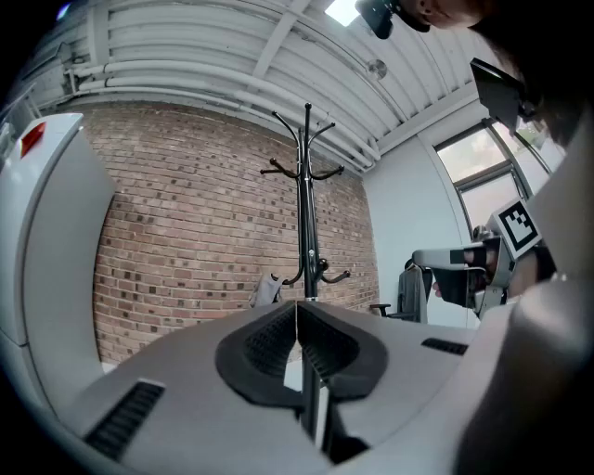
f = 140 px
Q: Give the range difference of the spot at pixel (418,267) relative to the spot at pixel (303,221). [millimeters] Roughly is fine.
A: 664
Q: At what distance from the camera does the spot at pixel (190,268) appear in millimeters? Roughly is fine.
A: 698
Q: What is the distance between the camera and the spot at pixel (381,146) in millimeters? Roughly is fine.
A: 1763
Q: If you measured straight from the spot at pixel (173,280) to the spot at pixel (418,267) with a ruler, what would you get in millimeters? Roughly is fine.
A: 1887
